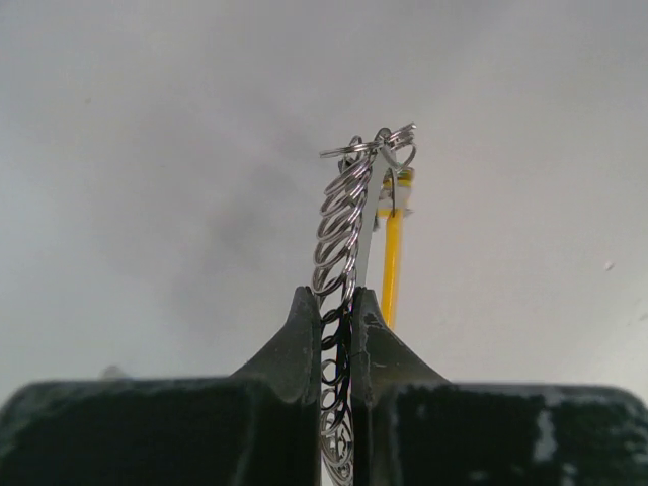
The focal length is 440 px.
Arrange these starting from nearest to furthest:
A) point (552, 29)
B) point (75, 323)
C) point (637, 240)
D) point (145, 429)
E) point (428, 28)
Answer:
point (145, 429), point (637, 240), point (552, 29), point (428, 28), point (75, 323)

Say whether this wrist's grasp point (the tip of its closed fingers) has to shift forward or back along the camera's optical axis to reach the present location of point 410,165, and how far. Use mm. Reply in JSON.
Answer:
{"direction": "forward", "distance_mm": 177}

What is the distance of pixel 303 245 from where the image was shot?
13.71 inches

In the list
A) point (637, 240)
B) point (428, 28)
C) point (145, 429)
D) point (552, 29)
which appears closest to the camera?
point (145, 429)

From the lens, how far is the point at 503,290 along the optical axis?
301 millimetres

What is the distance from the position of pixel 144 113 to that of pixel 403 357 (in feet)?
1.30

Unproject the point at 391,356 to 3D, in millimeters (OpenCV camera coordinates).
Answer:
(13, 23, 86)

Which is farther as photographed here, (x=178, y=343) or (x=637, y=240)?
(x=178, y=343)

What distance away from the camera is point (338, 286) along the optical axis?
129 mm

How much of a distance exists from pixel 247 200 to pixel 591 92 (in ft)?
0.89

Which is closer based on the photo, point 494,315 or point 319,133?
point 494,315

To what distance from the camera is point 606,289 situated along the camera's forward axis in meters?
0.28

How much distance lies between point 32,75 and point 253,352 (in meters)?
0.37

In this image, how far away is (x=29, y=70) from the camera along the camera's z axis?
17.97 inches

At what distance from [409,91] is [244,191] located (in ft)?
0.51

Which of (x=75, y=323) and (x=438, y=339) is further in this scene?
(x=75, y=323)

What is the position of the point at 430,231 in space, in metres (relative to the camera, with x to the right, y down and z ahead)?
(0.079, -0.009, 0.321)

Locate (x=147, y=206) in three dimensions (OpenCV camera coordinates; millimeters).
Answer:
(-157, -33, 395)

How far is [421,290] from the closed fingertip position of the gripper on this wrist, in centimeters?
18.1

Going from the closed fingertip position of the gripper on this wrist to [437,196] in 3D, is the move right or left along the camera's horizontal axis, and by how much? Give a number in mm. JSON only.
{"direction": "right", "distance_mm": 80}

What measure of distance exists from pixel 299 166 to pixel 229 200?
0.07 m

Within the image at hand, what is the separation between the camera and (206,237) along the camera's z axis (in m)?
0.37

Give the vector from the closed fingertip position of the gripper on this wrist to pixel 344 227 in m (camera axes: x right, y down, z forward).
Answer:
(0.001, -0.023, -0.017)

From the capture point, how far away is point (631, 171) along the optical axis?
28.6 cm

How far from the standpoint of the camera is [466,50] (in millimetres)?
330

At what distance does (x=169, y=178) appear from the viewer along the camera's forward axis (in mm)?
392

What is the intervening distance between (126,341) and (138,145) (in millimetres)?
176
